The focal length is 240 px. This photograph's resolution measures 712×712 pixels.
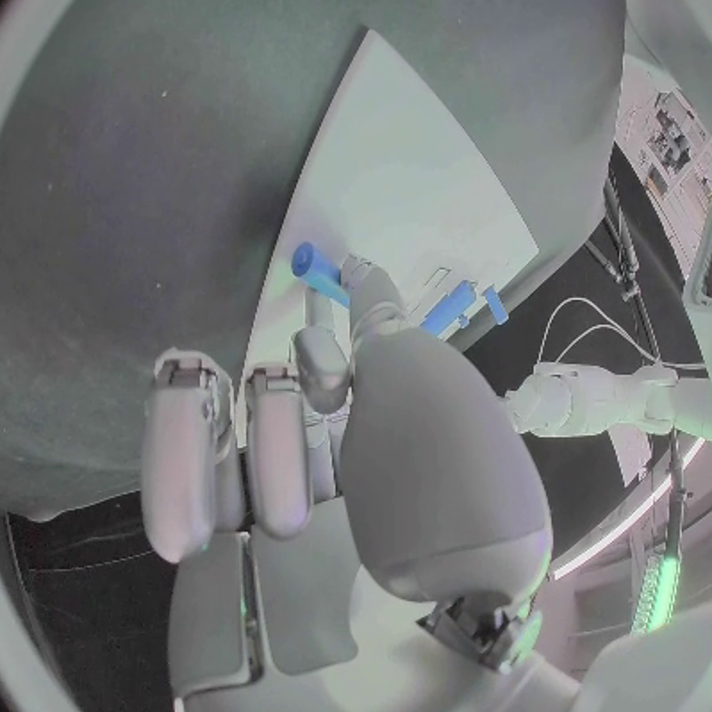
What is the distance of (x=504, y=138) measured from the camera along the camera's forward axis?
9.9cm

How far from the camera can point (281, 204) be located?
0.296 feet

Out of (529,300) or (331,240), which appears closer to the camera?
(331,240)

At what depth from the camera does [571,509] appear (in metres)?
0.716

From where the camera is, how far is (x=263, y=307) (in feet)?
0.426

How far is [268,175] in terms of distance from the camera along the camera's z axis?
0.077m

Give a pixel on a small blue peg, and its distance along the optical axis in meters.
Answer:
(318,268), 0.110 meters

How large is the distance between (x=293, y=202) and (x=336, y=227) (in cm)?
2.5

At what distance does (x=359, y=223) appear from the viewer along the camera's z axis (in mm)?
113

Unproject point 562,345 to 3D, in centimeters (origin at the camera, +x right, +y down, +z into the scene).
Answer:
(63.0, -2.4, 56.2)

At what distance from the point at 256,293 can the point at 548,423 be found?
44.6 cm

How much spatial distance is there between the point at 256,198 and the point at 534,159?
0.186 meters

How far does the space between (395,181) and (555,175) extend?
18.4 centimetres

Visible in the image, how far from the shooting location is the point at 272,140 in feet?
0.220

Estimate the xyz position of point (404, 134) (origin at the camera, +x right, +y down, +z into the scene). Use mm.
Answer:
(19, -74, 82)

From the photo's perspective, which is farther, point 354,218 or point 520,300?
point 520,300

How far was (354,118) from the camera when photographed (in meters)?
0.070

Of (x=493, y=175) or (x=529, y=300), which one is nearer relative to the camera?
(x=493, y=175)
